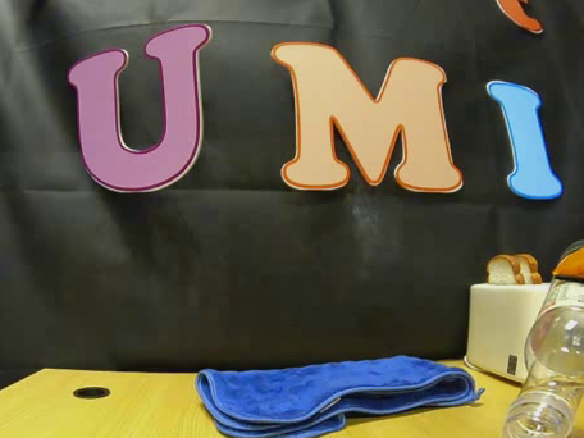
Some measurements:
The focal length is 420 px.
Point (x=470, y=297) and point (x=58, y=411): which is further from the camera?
Point (x=470, y=297)
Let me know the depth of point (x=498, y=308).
59.9 cm
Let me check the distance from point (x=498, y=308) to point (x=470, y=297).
10.5 cm
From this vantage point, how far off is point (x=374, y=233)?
69.7 cm
